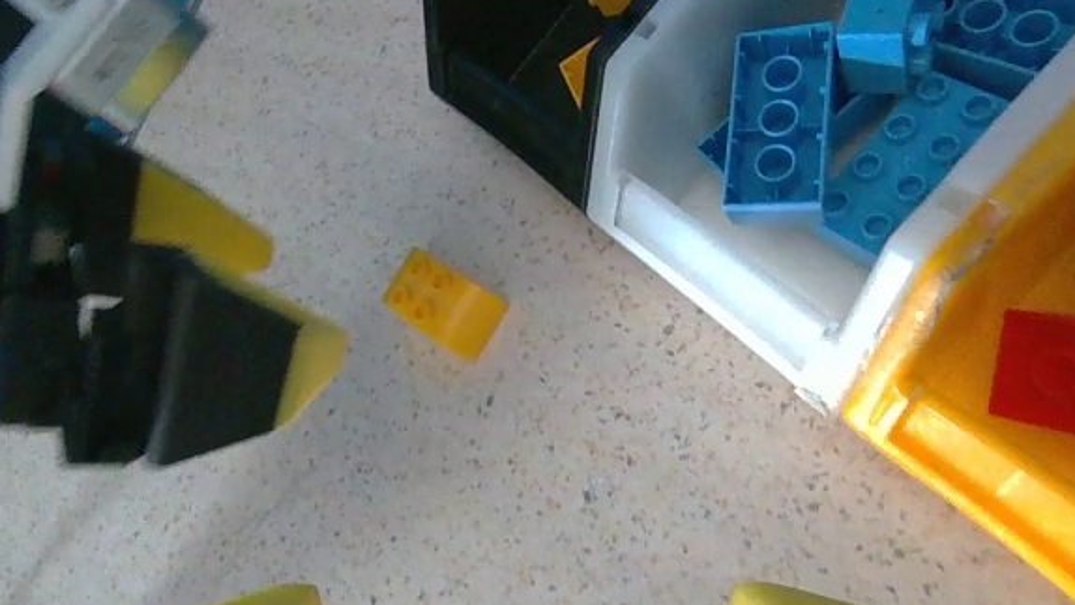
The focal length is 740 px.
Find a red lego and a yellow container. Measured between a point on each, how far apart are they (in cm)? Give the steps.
Red lego: at (1053, 369), depth ≈ 19.8 cm
Yellow container: at (959, 435), depth ≈ 19.5 cm
Difference across the image ≈ 3.3 cm
Depth difference = 19.8 - 19.5 = 0.3 cm
Total distance = √(difference across the image² + depth difference²) = √(3.3² + 0.3²) = 3.3 cm
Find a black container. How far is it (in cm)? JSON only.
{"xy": [510, 42], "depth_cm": 35.5}
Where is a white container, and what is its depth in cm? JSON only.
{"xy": [716, 257], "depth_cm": 24.3}
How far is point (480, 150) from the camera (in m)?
0.371
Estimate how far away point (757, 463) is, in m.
0.263
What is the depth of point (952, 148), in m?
0.234
